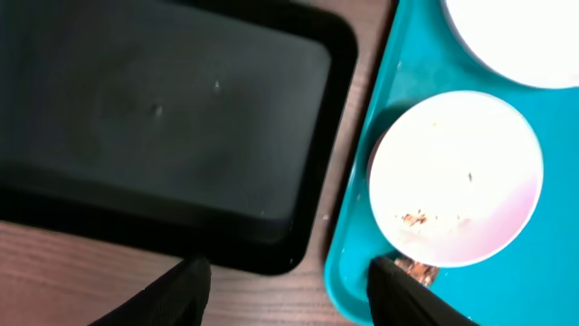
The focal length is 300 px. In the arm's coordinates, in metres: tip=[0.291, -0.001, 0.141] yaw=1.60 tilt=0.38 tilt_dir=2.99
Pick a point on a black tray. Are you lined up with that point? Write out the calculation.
Black tray: at (163, 118)
Going straight down, the gripper lands at: (276, 189)
Gap right in the image: about -0.088 m
Gap up in the image: about 0.058 m
Image right, in the arm's axes = (cos(yaw), sin(yaw)) = (cos(1.60), sin(1.60)) = (-0.029, 1.000)
Image up, in the arm's axes = (-sin(yaw), cos(yaw)) = (-1.000, -0.029)
Move = gap right * image right + gap up * image up = -0.088 * (-0.029, 1.000) + 0.058 * (-1.000, -0.029) = (-0.055, -0.090) m
Target = tip + move = (0.291, -0.001) + (-0.055, -0.090) = (0.236, -0.091) m
Length of the move = sqrt((-0.055)^2 + (-0.090)^2) = 0.105 m
Lined up (within 0.02 m)? 0.105 >= 0.02, so no
